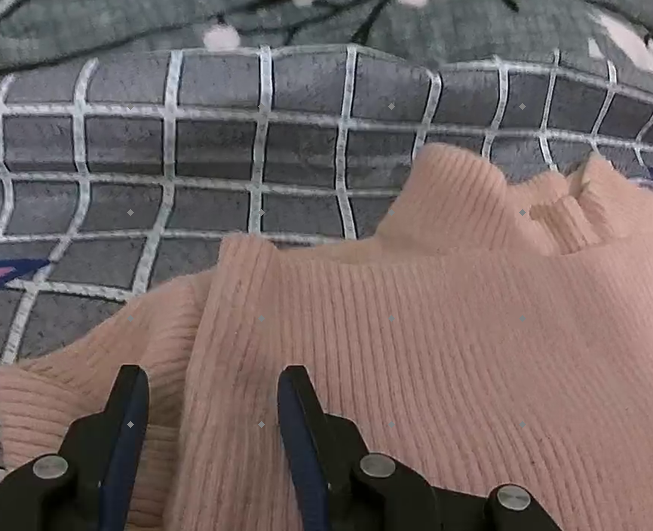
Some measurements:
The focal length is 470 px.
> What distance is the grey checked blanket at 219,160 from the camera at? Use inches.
8.3 inches
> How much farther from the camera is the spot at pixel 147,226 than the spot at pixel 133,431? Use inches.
4.0 inches
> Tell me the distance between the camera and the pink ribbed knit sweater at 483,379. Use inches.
5.1 inches
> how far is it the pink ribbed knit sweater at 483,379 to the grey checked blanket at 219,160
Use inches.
6.0 inches
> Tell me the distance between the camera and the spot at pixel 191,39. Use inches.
8.5 inches
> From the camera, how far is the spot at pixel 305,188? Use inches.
8.8 inches
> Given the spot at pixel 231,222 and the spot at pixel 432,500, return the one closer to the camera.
the spot at pixel 432,500
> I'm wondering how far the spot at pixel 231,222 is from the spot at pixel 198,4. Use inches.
4.9 inches
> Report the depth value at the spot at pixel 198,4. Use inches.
8.4 inches
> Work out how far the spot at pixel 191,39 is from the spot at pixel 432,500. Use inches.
9.1 inches
